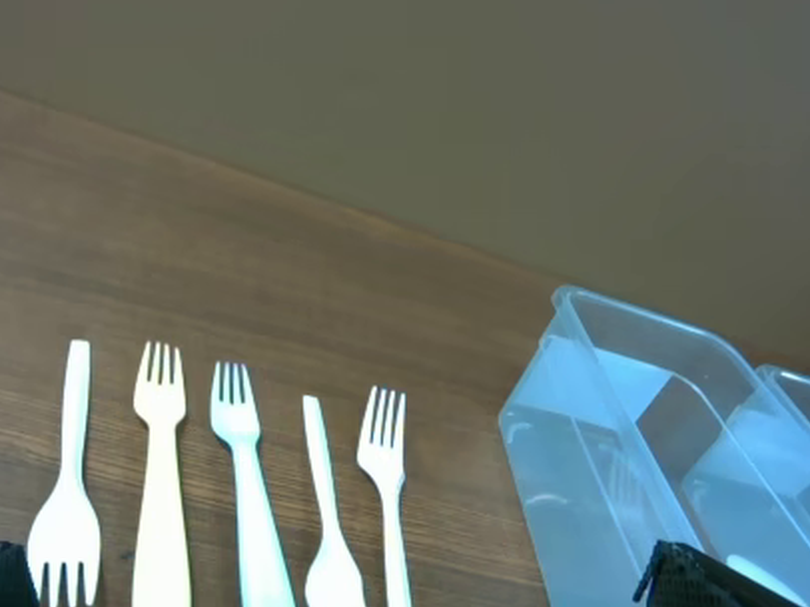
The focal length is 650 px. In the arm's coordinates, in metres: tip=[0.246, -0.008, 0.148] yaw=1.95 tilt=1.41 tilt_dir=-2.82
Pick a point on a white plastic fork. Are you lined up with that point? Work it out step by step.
White plastic fork: at (66, 524)
Spot straight below the gripper: below the picture
Error right in the picture: about -0.061 m
Error up in the picture: about 0.111 m
Picture right, in the arm's axes = (cos(yaw), sin(yaw)) = (cos(1.95), sin(1.95)) = (-0.370, 0.929)
Picture up, in the arm's axes = (-sin(yaw), cos(yaw)) = (-0.929, -0.370)
Move = error right * picture right + error up * picture up = -0.061 * (-0.370, 0.929) + 0.111 * (-0.929, -0.370) = (-0.081, -0.098) m
Goal = tip + move = (0.246, -0.008) + (-0.081, -0.098) = (0.165, -0.106) m
Length of the move = sqrt((-0.081)^2 + (-0.098)^2) = 0.127 m
Lined up (within 0.02 m)? 0.127 >= 0.02, so no
